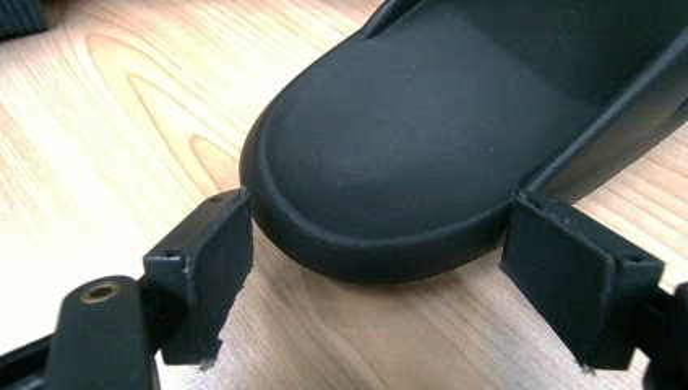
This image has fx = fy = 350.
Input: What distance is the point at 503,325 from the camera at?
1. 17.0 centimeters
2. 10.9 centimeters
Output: 2.
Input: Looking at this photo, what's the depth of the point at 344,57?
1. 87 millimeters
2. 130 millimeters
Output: 2.
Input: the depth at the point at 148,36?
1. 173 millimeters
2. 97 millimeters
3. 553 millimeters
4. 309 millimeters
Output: 1.
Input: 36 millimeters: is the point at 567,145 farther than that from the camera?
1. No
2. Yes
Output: 2.
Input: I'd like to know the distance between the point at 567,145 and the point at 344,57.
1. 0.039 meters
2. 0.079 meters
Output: 2.
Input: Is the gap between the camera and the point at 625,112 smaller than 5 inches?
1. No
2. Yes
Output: 2.
